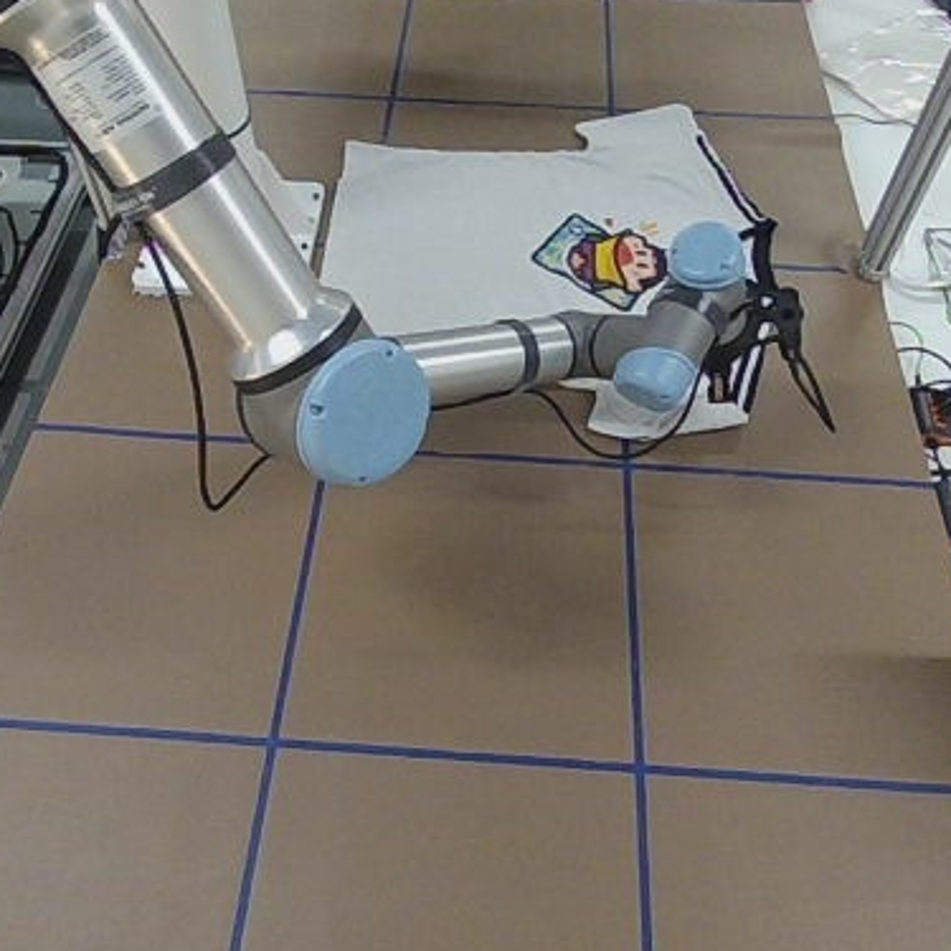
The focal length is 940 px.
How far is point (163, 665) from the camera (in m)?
1.08
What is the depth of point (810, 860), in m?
0.96
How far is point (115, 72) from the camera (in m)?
0.59
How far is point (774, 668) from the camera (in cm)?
107.9
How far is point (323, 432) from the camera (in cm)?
69.2
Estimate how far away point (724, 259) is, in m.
0.95
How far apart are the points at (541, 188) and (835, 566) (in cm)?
79.1
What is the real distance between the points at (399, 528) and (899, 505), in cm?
64.1
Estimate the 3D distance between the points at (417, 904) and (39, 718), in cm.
46.3
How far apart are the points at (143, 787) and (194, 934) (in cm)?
16.2
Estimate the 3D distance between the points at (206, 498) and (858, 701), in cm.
81.5
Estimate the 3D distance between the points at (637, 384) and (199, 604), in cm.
57.5
